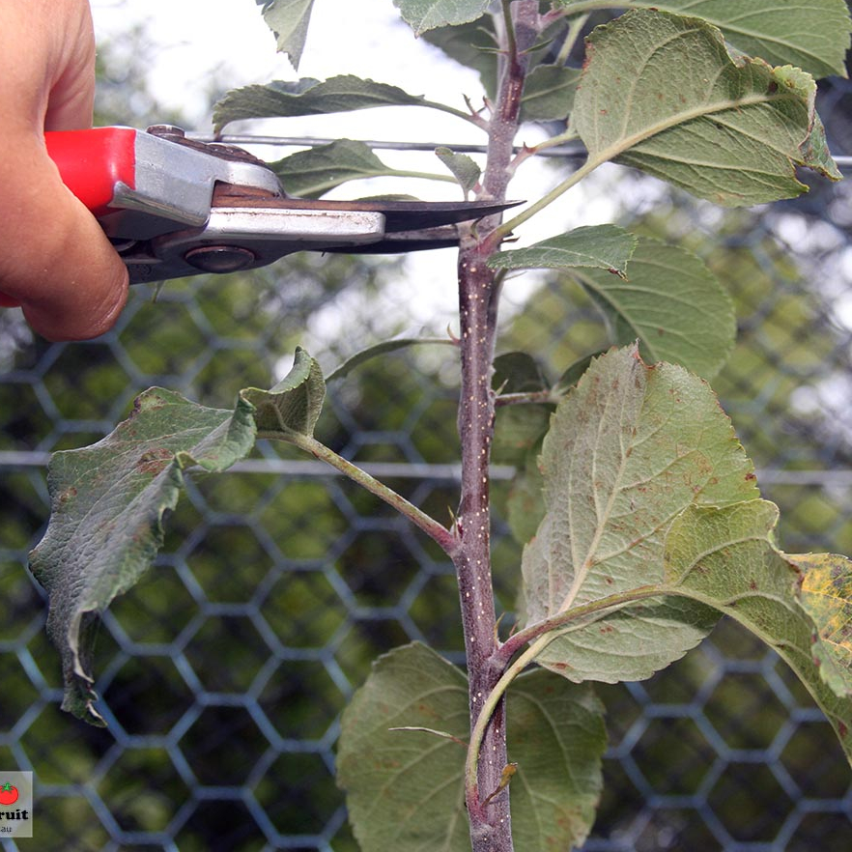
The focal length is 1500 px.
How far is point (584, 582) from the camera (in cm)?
29.9
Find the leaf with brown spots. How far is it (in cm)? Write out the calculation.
Pixel: (139, 503)
Endpoints: (50, 634), (297, 352)
Span in pixels = √((297 - 50)² + (634 - 352)²) = 375 px
Physical span ≈ 6.8 cm
Distance = focal length · physical span / span in pixels = 1500 · 6.8 / 375 = 27.2 cm
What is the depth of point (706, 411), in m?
0.29
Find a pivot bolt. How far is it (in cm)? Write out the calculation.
Pixel: (220, 259)
Endpoints: (185, 259), (256, 259)
Span in pixels = 256 - 185 = 71 px
Physical span ≈ 1.6 cm
Distance = focal length · physical span / span in pixels = 1500 · 1.6 / 71 = 33.8 cm
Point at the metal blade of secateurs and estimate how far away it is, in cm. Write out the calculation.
Pixel: (385, 207)
Endpoints: (213, 198), (519, 204)
Span in pixels = √((519 - 213)² + (204 - 198)²) = 306 px
Physical span ≈ 6.7 cm
Distance = focal length · physical span / span in pixels = 1500 · 6.7 / 306 = 32.8 cm
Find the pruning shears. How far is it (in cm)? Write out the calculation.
Pixel: (228, 204)
Endpoints: (62, 177), (500, 208)
Span in pixels = √((500 - 62)² + (208 - 177)²) = 439 px
Physical span ≈ 9.6 cm
Distance = focal length · physical span / span in pixels = 1500 · 9.6 / 439 = 32.8 cm
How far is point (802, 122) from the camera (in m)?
0.28
